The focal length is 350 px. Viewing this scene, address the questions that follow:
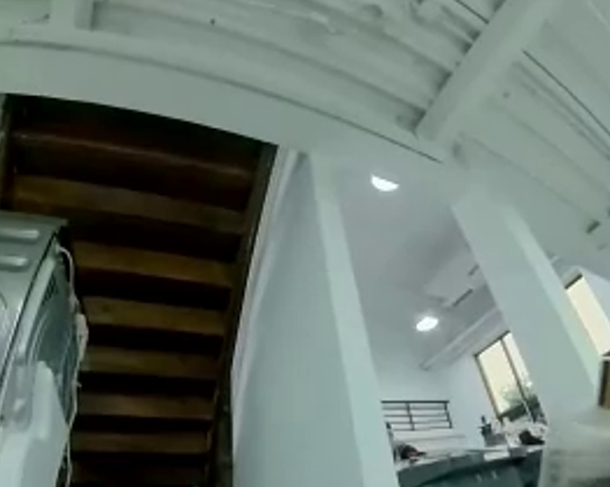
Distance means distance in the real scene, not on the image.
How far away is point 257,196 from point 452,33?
116.5cm

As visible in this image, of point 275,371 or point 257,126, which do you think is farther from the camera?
point 257,126

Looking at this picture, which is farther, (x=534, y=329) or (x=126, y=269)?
(x=126, y=269)

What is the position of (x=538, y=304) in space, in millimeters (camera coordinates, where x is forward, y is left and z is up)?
(1156, -890, -194)

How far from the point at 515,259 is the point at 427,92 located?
87.8 centimetres

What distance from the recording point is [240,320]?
1891 mm

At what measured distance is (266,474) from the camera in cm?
131.2

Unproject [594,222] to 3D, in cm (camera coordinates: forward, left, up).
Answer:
(264.0, -259.5, 34.1)

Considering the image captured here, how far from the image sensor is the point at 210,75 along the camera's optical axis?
1360 millimetres

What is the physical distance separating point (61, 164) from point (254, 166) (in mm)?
876

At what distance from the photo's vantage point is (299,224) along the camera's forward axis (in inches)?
51.49

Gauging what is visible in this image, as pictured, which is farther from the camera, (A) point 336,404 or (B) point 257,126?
(B) point 257,126

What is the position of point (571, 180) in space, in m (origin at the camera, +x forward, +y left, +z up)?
(2.330, -2.009, 0.601)

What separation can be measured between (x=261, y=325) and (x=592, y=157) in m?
2.638

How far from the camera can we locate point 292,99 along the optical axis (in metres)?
1.479

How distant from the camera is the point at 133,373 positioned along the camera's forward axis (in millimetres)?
1747

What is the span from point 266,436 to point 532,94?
232.8 cm

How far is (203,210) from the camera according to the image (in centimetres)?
179.1

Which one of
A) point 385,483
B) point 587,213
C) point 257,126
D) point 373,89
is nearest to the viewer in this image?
point 385,483

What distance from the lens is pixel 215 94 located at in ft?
4.594

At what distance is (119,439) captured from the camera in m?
1.752

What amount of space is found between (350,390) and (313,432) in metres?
0.242

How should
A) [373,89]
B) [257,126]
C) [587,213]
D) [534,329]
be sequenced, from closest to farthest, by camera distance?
[534,329], [257,126], [373,89], [587,213]
